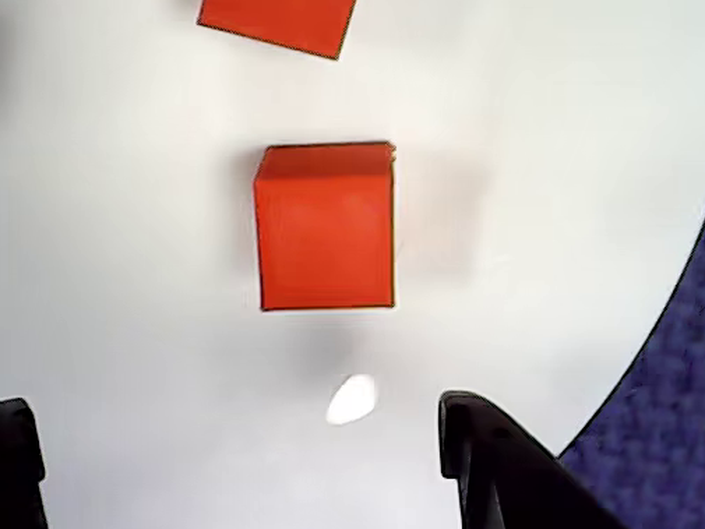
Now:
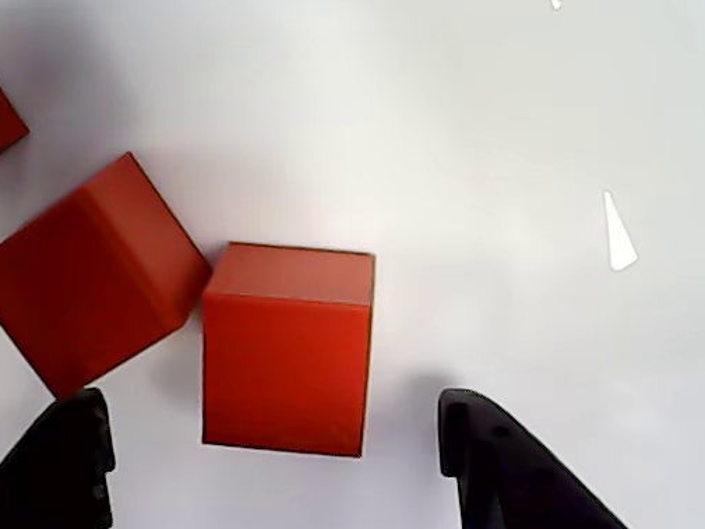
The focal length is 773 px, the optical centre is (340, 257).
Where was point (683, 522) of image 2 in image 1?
[610, 289]
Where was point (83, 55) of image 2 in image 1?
out of view
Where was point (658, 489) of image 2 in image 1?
[590, 241]
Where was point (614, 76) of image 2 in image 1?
out of view
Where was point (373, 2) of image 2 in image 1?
out of view
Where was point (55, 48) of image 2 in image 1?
out of view
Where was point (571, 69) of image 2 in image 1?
out of view
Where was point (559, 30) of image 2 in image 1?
out of view
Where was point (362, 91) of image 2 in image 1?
out of view
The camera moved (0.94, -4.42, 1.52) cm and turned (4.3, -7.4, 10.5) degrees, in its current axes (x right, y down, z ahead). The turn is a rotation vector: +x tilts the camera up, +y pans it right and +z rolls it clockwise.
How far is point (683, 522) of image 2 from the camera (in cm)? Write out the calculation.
Match in image 1: (610, 289)
Lens distortion: too large to triangulate
Depth by eye ≈ 12.1 cm
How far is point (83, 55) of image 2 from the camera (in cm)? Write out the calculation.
Match in image 1: out of view, so can't triangulate
Depth by eye ≈ 10.2 cm
